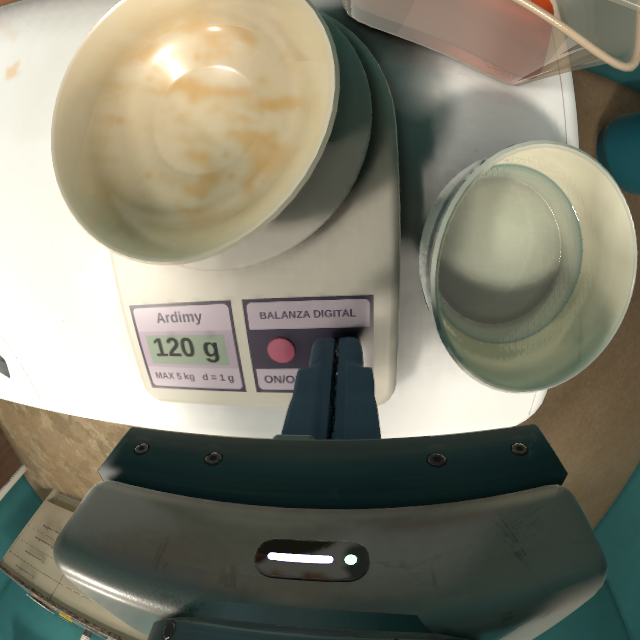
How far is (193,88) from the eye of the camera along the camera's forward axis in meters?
0.11

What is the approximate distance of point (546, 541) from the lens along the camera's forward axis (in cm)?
3.9

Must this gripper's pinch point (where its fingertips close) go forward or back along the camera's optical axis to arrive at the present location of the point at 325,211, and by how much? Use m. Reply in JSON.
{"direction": "back", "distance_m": 0.029}

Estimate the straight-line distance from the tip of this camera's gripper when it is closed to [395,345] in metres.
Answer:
0.03

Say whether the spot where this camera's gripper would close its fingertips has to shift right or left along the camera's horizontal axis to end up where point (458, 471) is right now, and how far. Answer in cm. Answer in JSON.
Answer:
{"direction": "right", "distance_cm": 2.0}

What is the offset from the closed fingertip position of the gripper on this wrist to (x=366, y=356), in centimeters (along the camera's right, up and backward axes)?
(1.5, -0.1, -0.8)

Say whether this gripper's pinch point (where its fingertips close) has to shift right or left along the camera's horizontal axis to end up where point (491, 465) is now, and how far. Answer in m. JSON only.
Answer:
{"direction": "right", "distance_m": 0.028}

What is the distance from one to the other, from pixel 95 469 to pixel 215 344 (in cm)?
219.5

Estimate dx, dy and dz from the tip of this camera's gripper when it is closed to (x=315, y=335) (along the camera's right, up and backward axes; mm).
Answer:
(-11, 10, -5)

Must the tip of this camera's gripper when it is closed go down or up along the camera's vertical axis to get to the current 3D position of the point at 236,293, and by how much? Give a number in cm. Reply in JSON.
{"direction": "up", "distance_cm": 3.1}

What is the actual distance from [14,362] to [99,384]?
13.4 centimetres

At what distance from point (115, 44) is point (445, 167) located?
0.17 meters

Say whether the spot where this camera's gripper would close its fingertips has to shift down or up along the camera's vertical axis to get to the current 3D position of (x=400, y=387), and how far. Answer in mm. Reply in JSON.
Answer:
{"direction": "down", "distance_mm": 26}

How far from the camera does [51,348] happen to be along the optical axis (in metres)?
0.22

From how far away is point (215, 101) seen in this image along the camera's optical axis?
0.11 metres

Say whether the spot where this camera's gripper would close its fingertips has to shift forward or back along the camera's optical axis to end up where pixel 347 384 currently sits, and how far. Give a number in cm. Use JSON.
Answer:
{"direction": "back", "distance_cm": 4.4}

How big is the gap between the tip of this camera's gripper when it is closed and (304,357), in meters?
0.02

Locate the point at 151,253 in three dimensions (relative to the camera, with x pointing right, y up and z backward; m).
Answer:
(-0.060, 0.024, -0.106)

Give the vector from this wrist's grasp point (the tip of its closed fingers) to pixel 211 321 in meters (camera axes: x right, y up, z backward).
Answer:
(-0.067, 0.017, -0.007)

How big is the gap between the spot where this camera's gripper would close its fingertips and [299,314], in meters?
0.03
